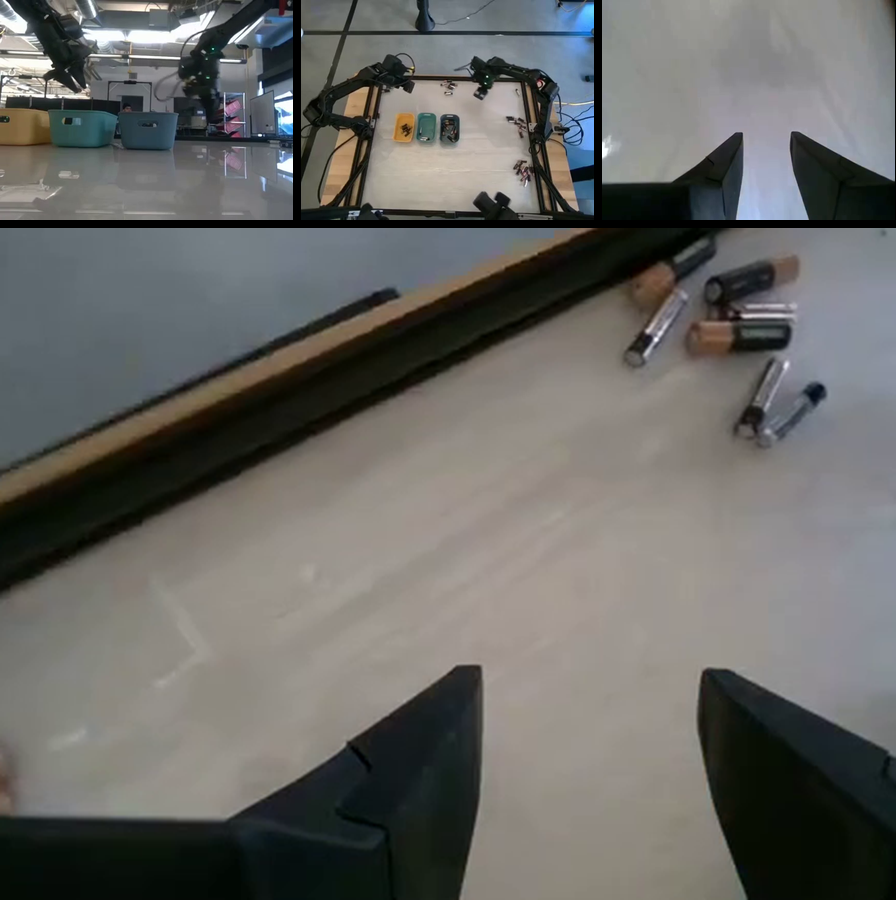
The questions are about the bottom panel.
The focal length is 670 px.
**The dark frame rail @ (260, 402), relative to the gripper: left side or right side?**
Pretty sure it's left.

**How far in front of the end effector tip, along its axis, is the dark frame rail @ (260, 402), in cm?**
Looks like 16.1 cm.

